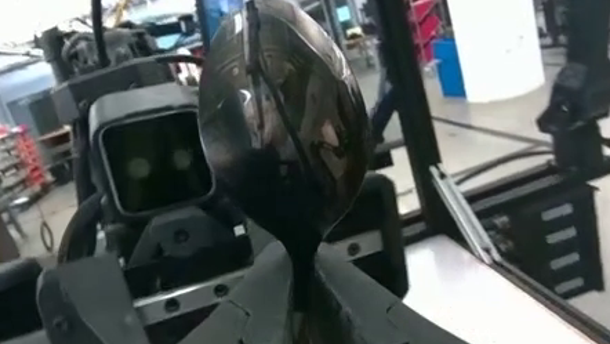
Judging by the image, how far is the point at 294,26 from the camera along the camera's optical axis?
9.5 centimetres

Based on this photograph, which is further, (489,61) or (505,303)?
(489,61)

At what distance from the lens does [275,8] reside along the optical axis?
0.095 metres

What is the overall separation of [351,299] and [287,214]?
26mm

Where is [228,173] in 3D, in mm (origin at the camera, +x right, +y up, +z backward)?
(-17, 0, -95)

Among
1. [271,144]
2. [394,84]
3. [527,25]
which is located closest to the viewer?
[271,144]

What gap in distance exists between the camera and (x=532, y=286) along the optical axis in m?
0.517

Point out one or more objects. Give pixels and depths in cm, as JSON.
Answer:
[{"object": "dark spoon", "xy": [282, 111], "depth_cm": 9.1}, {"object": "black spoon", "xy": [294, 263], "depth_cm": 9.4}]

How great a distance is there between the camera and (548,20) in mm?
4069

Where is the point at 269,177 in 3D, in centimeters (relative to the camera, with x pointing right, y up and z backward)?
(-0.8, -0.1, -9.3)

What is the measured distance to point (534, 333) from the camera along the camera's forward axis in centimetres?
45.1

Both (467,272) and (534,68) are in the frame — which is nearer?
(467,272)

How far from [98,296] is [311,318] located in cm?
9.5

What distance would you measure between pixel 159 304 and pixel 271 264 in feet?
0.261

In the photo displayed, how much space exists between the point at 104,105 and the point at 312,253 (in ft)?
0.408

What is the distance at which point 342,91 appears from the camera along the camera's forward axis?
0.096 meters

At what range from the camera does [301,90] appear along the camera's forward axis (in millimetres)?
92

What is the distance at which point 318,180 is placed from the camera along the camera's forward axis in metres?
0.094
